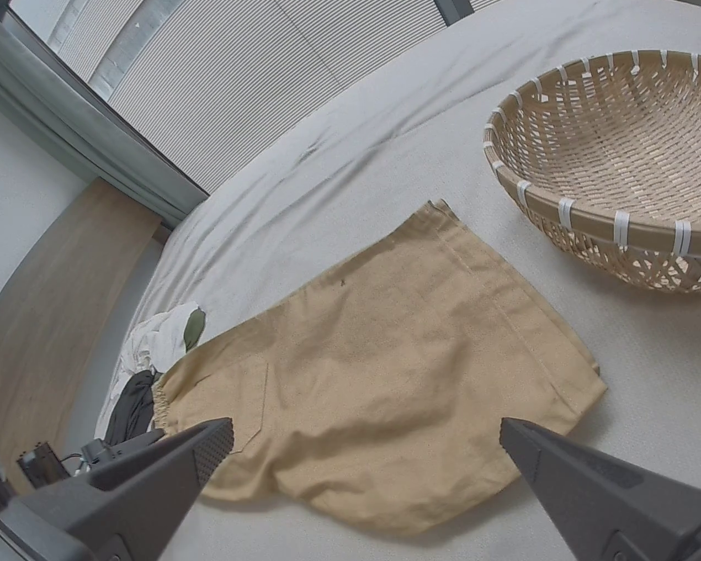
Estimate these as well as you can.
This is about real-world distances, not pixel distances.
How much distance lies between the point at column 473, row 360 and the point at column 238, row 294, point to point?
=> approx. 0.417 m
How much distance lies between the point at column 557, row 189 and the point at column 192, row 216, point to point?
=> approx. 1.344 m
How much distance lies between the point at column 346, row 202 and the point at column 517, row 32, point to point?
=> approx. 0.569 m
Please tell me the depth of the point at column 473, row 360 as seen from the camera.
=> approx. 0.189 m
